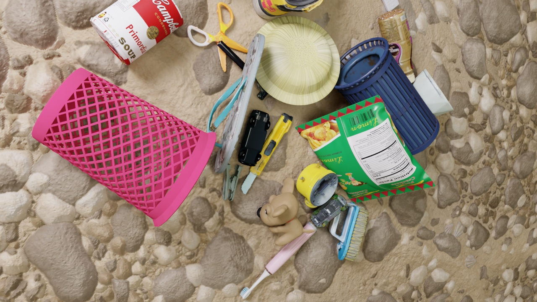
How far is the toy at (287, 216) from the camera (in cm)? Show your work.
Edges: (284, 179), (310, 233)
Physical size across the line of sight ≈ 12.5 cm
Size in pixels = √((310 - 284)² + (233 - 179)²) = 60 px
Focal length ≈ 380 px
Distance = focal length × physical size / size in pixels = 380 × 12.5 / 60 = 79.2 cm
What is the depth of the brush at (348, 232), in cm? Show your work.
Edges: (353, 203), (339, 259)
Physical size across the line of sight ≈ 13.7 cm
Size in pixels = √((353 - 339)² + (259 - 203)²) = 58 px
Distance = focal length × physical size / size in pixels = 380 × 13.7 / 58 = 89.8 cm
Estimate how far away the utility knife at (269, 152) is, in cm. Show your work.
Edges: (289, 115), (241, 191)
Physical size across the line of sight ≈ 18.6 cm
Size in pixels = √((289 - 241)² + (191 - 115)²) = 90 px
Distance = focal length × physical size / size in pixels = 380 × 18.6 / 90 = 78.5 cm
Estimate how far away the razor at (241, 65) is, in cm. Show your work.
Edges: (220, 40), (265, 97)
Physical size across the line of sight ≈ 13.9 cm
Size in pixels = √((265 - 220)² + (97 - 40)²) = 73 px
Distance = focal length × physical size / size in pixels = 380 × 13.9 / 73 = 72.4 cm
